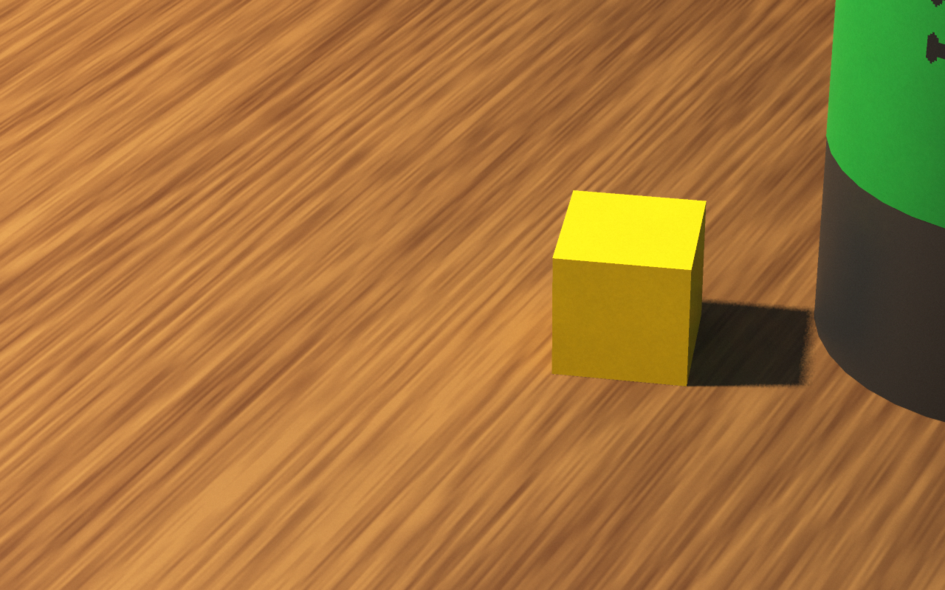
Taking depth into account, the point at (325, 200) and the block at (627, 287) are ninety-four millimetres apart.
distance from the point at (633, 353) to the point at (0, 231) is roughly one hundred forty millimetres
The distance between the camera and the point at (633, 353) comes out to four hundred seventy-one millimetres.
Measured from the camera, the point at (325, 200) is five hundred thirty-four millimetres away.
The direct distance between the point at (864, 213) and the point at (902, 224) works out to ten millimetres.
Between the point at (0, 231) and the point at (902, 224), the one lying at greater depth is the point at (0, 231).
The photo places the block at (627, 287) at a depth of four hundred sixty-four millimetres.
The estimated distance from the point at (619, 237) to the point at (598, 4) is one hundred fifty-six millimetres.
